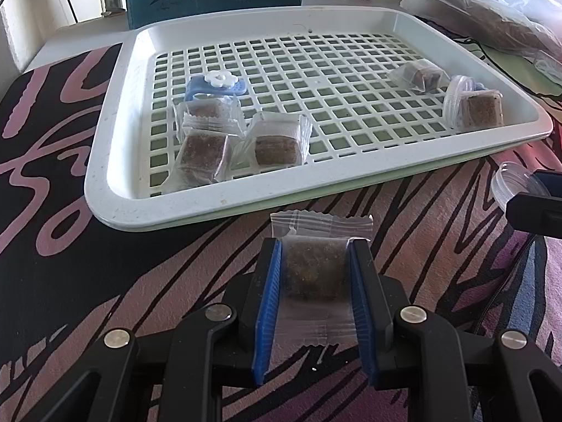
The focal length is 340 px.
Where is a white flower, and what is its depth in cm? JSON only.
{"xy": [222, 78], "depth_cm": 21.5}
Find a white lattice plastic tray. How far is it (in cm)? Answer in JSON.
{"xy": [324, 60], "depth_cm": 29.9}
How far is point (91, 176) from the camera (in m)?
0.140
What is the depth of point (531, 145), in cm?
24.7
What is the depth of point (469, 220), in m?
0.184
